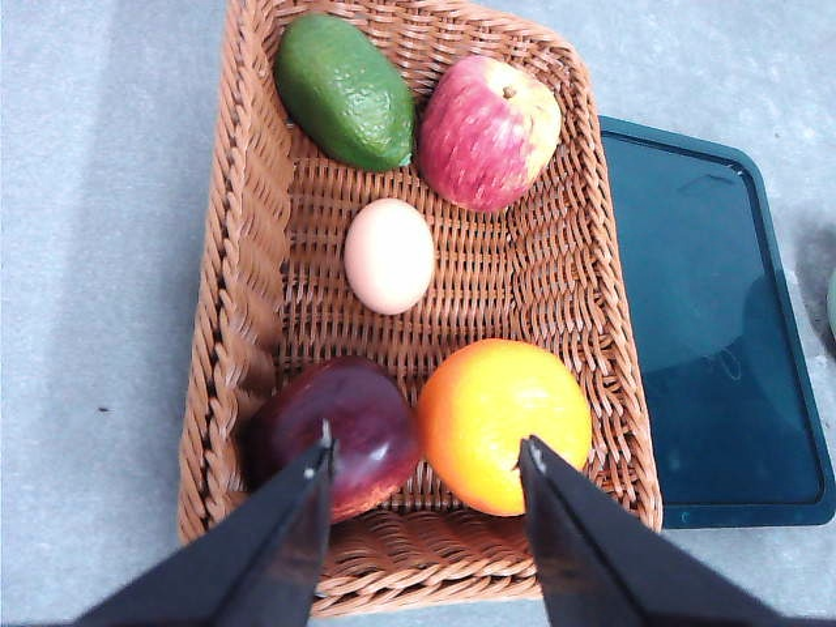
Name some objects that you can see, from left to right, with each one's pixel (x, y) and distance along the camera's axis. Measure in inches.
brown wicker basket: [274, 301]; 10.9 in
green avocado: [332, 81]; 11.1 in
red apple: [374, 429]; 8.8 in
egg: [389, 252]; 10.8 in
orange fruit: [474, 412]; 9.6 in
red apple: [489, 127]; 11.2 in
dark teal tray: [737, 435]; 14.6 in

